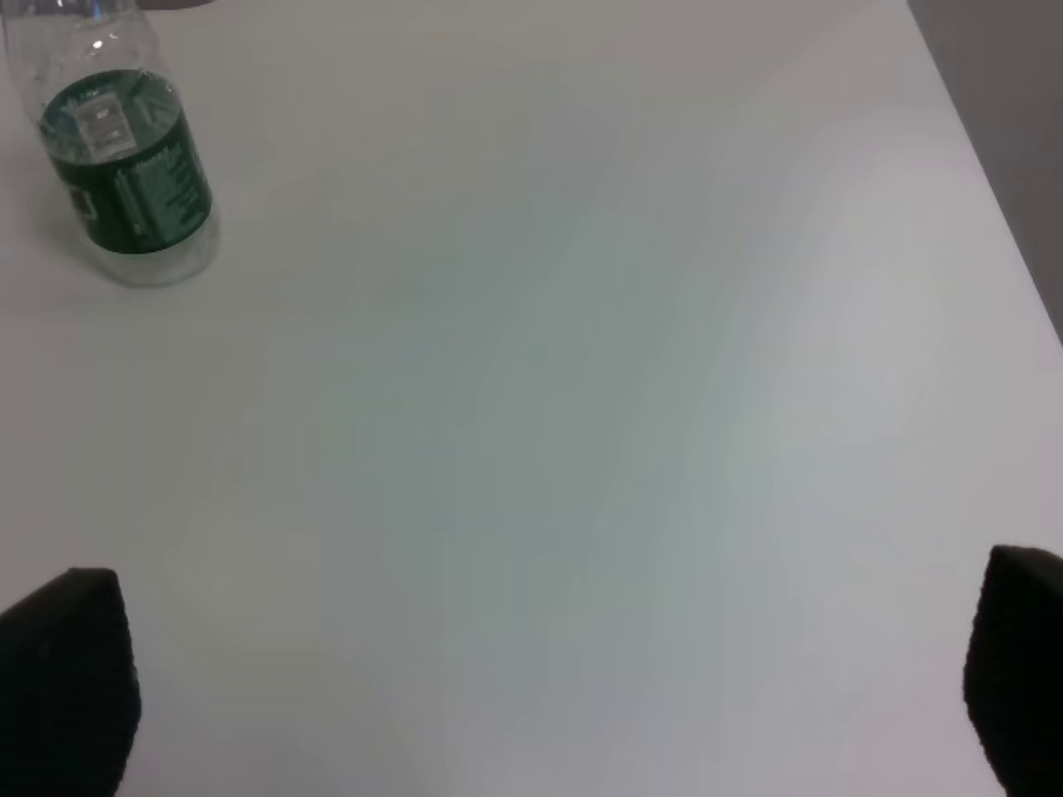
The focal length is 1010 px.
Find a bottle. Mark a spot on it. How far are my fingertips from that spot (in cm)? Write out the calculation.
Where the fingertips would meet: pixel (556, 651), depth ~ 12.0 cm
Bottle: pixel (102, 103), depth ~ 36.7 cm
Forward = object depth - fingertip depth = 36.7 - 12.0 = 24.7 cm
Right of the fingertips ~ -15.8 cm
Down from the fingertips ~ -13.6 cm
Total distance = sqrt(forward**2 + right**2 + down**2) = sqrt(24.7**2 + (-15.8)**2 + (-13.6)**2) = 32.3 cm
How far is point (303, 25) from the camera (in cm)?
58.3
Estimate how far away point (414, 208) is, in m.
0.494
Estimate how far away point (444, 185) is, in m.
0.506
